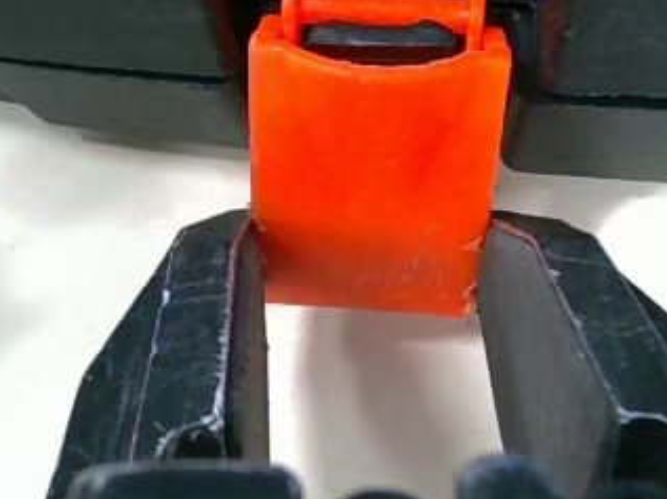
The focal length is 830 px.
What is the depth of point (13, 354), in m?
0.13
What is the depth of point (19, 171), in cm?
14.0
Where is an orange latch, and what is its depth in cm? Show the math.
Position in the image: (375, 156)
Opposite edges: (252, 135), (497, 154)
Apparent size = √((497 - 252)² + (154 - 135)²) = 246 px
True size ≈ 2.8 cm
Depth = focal length · true size / apparent size = 830 · 2.8 / 246 = 9.4 cm
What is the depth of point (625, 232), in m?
0.12
